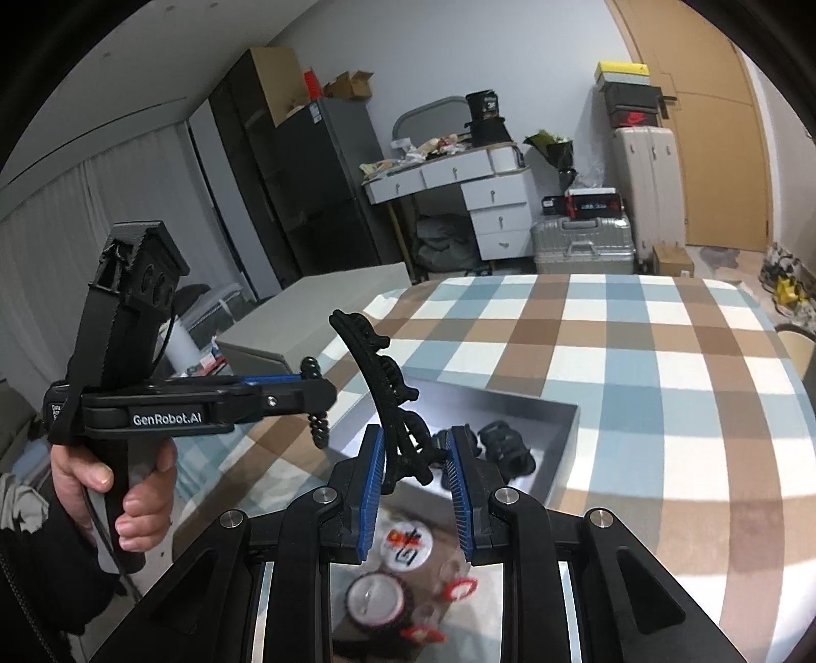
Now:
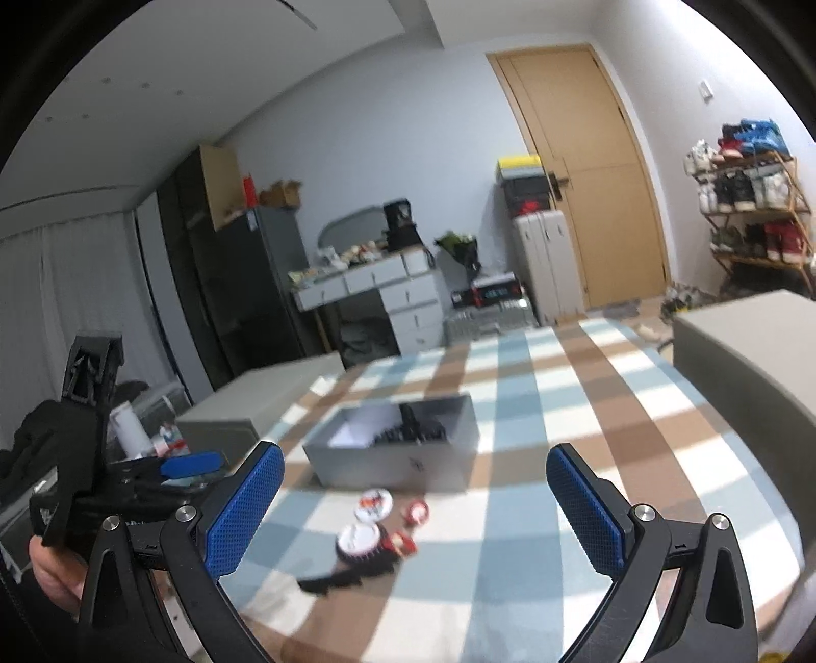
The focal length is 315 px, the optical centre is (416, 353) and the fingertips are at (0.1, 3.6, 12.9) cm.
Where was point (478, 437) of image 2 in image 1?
[575, 460]
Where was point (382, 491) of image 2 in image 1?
[420, 527]
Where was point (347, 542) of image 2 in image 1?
[358, 602]
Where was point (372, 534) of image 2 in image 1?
[391, 599]
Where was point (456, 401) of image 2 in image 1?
[557, 404]
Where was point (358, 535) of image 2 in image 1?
[373, 594]
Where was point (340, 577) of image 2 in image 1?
[345, 647]
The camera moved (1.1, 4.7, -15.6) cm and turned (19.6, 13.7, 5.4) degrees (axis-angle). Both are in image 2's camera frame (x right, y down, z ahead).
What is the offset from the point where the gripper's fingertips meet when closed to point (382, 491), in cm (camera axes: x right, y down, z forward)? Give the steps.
Same point in image 1: (420, 527)
Lens distortion: noticeable, but triangulation still works here
Corrected for the turn = (420, 527) rotated by (-19.6, -13.7, -5.4) degrees = (360, 719)
Disparity in y = 719 − 491 = 228 px
Pixels from centre = 719 − 353 = 366 px
Depth = (focal length × move down − pixels from centre × move ahead) / disparity = (315 × 4.7 − 366 × (-15.6)) / 228 = (1480.5 − (-5709.6)) / 228 = 7190.1 / 228 = 31.5 cm
Right of the camera ≈ -3.7 cm
Down from the camera ≈ 14.9 cm
From the fingertips = (right, down, depth) − fingertips = (-3.7, 14.9, 31.5) − (0.1, 3.6, 12.9) = (-3.8, 11.3, 18.6) cm
Between the fingers? no
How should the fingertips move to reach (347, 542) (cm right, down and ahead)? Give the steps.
Same point in image 1: (358, 602)
Lens distortion: too large to triangulate
Estimated depth ≈ 24.2 cm
Right of the camera ≈ -6.3 cm
Down from the camera ≈ 17.1 cm
From the fingertips = (right, down, depth) − fingertips = (-6.3, 17.1, 24.2) − (0.1, 3.6, 12.9) = (-6.4, 13.5, 11.3) cm
Between the fingers? no
